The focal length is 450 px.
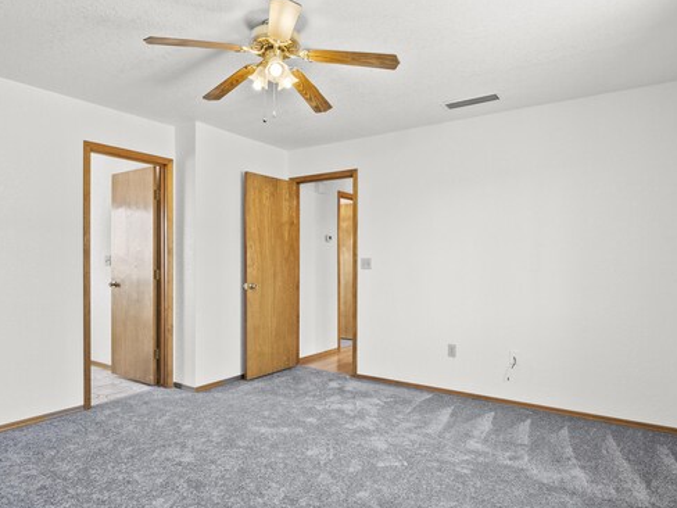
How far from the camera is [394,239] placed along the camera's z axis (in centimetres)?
447

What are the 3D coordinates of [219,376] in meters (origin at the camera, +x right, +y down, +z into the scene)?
(-1.14, 1.18, 4.22)

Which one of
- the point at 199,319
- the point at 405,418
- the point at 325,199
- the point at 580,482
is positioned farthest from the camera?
the point at 325,199

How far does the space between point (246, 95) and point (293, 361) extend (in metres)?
2.90

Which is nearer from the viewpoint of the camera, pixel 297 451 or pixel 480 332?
pixel 297 451

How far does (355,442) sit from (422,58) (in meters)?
2.47

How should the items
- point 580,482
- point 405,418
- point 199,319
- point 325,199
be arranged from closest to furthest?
point 580,482
point 405,418
point 199,319
point 325,199

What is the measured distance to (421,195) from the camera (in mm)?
4357

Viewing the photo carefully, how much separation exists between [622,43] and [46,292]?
4127 millimetres

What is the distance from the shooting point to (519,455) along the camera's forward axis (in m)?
2.80

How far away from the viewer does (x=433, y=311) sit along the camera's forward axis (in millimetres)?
4242

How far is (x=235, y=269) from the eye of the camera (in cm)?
449

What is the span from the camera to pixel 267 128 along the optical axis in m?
4.30

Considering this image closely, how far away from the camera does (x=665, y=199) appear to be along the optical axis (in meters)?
3.35

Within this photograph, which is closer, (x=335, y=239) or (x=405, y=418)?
(x=405, y=418)

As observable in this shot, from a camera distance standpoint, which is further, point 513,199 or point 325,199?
point 325,199

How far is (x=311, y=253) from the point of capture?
5.50 meters

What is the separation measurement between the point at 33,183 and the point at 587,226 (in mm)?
4155

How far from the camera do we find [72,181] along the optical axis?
135 inches

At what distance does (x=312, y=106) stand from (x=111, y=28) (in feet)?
3.92

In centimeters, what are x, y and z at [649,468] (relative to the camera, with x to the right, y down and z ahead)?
(178, 123, 269)

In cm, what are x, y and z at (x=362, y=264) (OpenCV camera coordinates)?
(24, 11, 466)

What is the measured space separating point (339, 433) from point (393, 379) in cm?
144
